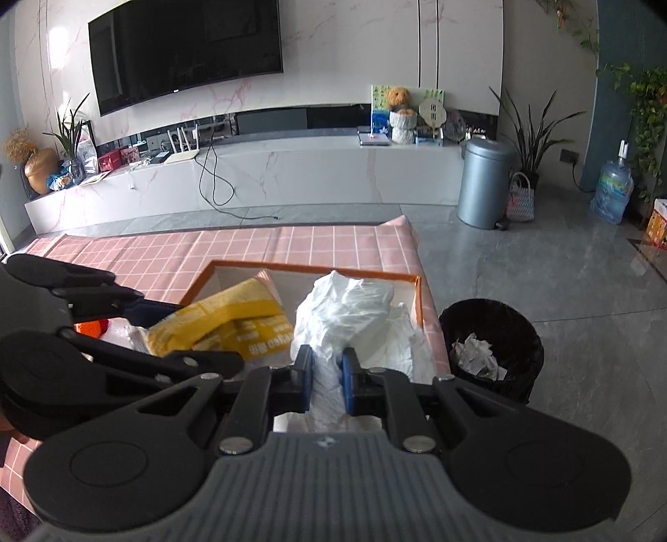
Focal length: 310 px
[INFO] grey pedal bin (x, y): x=486, y=184
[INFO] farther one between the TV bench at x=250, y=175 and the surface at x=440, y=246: The TV bench at x=250, y=175.
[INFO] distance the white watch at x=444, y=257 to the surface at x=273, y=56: White watch not found.
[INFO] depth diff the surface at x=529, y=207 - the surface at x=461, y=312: 0.68 metres.
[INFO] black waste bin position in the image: x=492, y=350
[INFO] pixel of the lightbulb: Not visible.
